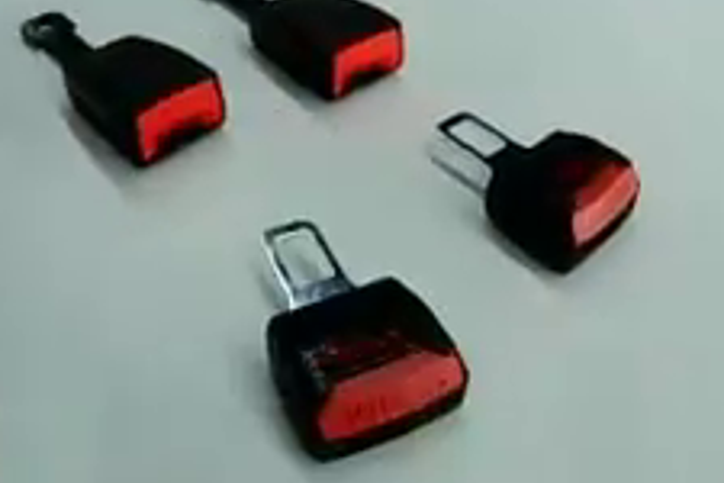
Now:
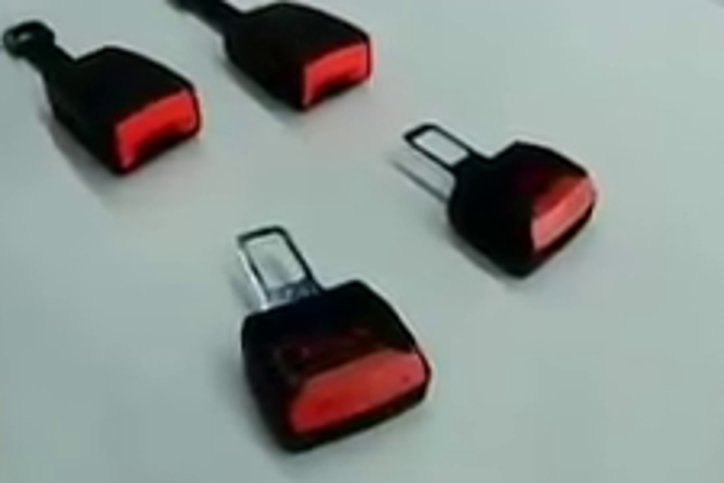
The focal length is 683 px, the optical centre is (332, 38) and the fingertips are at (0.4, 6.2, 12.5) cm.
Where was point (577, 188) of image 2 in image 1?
[619, 179]
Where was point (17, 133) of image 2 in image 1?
[37, 126]
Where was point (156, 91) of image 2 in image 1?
[179, 81]
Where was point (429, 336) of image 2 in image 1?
[466, 337]
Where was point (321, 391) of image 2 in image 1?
[353, 397]
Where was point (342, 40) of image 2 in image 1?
[373, 27]
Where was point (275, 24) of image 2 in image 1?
[302, 11]
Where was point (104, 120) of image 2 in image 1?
[125, 111]
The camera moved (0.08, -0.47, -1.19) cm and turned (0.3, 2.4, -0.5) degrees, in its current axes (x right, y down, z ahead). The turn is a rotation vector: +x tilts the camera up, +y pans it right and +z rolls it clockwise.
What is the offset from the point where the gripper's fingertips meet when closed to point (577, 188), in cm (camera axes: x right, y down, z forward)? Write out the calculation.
Match in image 1: (619, 179)
Lens distortion: too large to triangulate
Depth ~ 27.2 cm
Right of the camera ~ 10.4 cm
Down from the camera ~ 6.4 cm
From the fingertips = (right, down, depth) - fingertips = (10.4, 6.4, 27.2) - (0.4, 6.2, 12.5) = (10.0, 0.2, 14.7) cm
Would closing now pinch that exact spot? no
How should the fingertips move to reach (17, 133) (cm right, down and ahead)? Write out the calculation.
Match in image 1: (37, 126)
Lens distortion: too large to triangulate
Depth ~ 32.2 cm
Right of the camera ~ -16.2 cm
Down from the camera ~ 4.9 cm
From the fingertips = (right, down, depth) - fingertips = (-16.2, 4.9, 32.2) - (0.4, 6.2, 12.5) = (-16.6, -1.3, 19.7) cm
Would closing now pinch that exact spot? no
